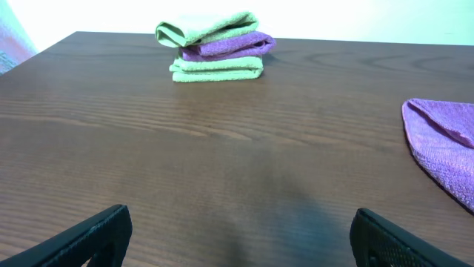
the purple cloth at (252, 44) approach depth from the gripper tips: 36.8 centimetres
Image-frame vertical shift to point the fingers at the purple cloth at (252, 44): Up
hand lateral shift for the purple cloth at (252, 44): Right: 2.4 centimetres
